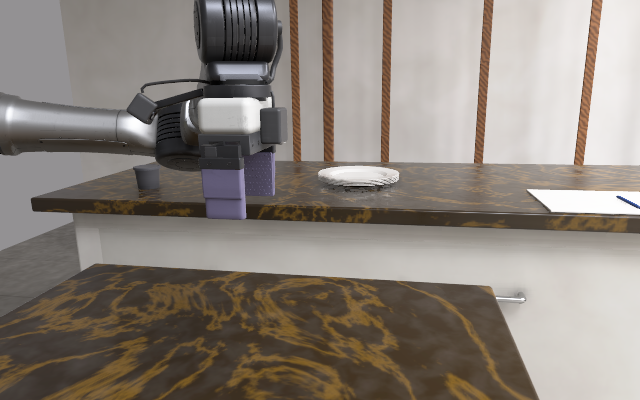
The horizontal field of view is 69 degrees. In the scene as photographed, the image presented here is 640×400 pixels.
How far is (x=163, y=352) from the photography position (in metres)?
0.720

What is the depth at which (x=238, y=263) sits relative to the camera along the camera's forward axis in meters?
1.588

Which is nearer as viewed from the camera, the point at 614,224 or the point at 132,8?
the point at 614,224

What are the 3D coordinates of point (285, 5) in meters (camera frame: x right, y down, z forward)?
(-0.223, -1.258, 3.010)

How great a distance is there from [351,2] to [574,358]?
2.361 meters

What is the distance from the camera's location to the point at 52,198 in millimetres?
1560

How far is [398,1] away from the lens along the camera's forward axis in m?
2.885

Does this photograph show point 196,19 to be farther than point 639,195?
No

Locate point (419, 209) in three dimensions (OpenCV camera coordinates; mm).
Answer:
(288, 28, 1349)

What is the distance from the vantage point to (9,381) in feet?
2.141

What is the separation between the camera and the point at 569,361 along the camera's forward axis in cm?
146.1

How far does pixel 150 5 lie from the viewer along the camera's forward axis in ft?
10.389

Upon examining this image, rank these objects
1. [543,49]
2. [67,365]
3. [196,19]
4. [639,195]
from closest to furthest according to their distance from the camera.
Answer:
1. [196,19]
2. [67,365]
3. [639,195]
4. [543,49]

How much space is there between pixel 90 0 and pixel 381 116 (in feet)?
7.208

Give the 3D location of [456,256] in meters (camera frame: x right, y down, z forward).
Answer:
(0.425, 0.176, 1.448)

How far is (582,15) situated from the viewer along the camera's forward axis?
8.946 ft

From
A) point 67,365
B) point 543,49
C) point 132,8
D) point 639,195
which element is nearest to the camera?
point 67,365

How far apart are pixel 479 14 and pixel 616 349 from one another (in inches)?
83.10

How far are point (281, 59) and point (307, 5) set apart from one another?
0.376 meters

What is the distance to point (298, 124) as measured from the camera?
9.497 ft

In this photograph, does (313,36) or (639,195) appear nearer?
(639,195)

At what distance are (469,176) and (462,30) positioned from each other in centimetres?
142.6

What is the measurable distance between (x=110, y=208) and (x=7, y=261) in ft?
8.772
